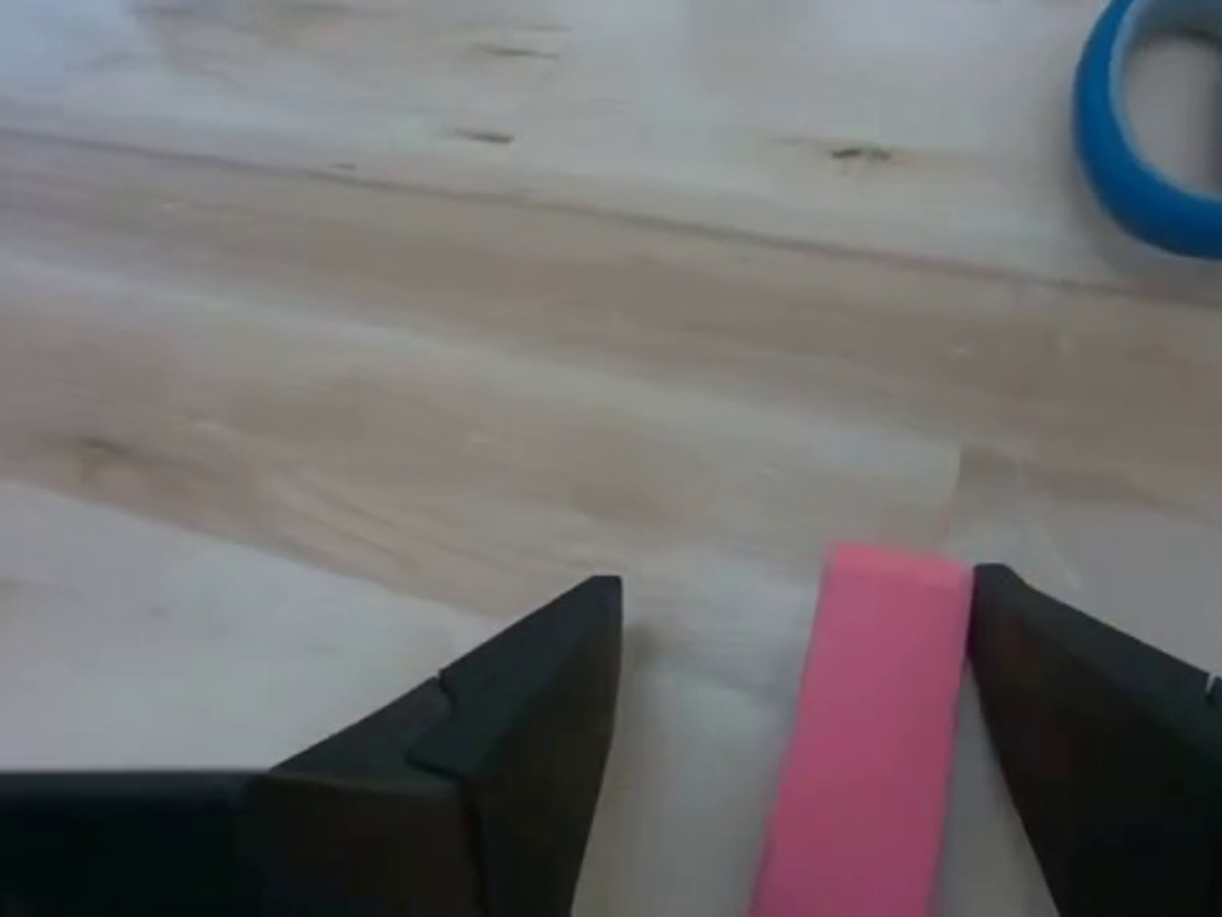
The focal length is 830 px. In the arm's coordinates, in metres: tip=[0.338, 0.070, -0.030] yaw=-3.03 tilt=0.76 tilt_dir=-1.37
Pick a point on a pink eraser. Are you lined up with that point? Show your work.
Pink eraser: pixel (864, 727)
Where the gripper would land if it went straight down: (797, 603)
Offset right in the picture ~ 0.007 m
Offset up in the picture ~ -0.017 m
Picture right, in the arm's axes = (cos(yaw), sin(yaw)) = (cos(-3.03), sin(-3.03)) = (-0.994, -0.111)
Picture up, in the arm's axes = (-sin(yaw), cos(yaw)) = (0.111, -0.994)
Move = offset right * picture right + offset up * picture up = 0.007 * (-0.994, -0.111) + (-0.017) * (0.111, -0.994) = (-0.009, 0.016) m
New position = tip + move = (0.338, 0.070) + (-0.009, 0.016) = (0.329, 0.086) m
Length of the move = sqrt((-0.009)**2 + 0.016**2) = 0.018 m
Lined up (within 0.02 m)? 0.018 < 0.02, so yes
